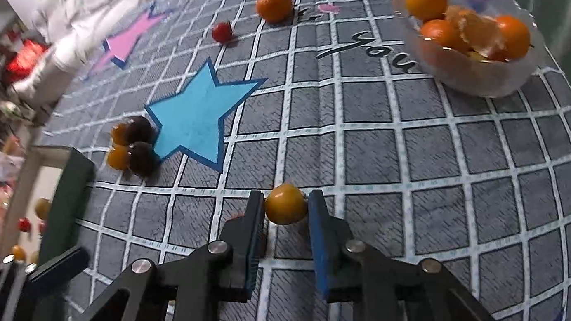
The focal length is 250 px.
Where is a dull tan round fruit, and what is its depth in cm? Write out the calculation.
Position in the image: (285, 202)
Opposite edges: (276, 187), (294, 223)
Span in pixels = √((294 − 276)² + (223 − 187)²) = 40 px
Physical span ≈ 2.0 cm
Distance from the camera = focal length × physical span ÷ span in pixels = 250 × 2.0 ÷ 40 = 12.5 cm
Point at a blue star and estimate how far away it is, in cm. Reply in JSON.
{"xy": [188, 119], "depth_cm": 21.1}
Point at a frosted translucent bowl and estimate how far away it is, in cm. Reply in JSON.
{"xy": [477, 77], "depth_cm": 12.1}
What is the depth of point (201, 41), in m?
0.281
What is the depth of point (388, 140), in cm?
15.0
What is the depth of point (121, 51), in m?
0.365
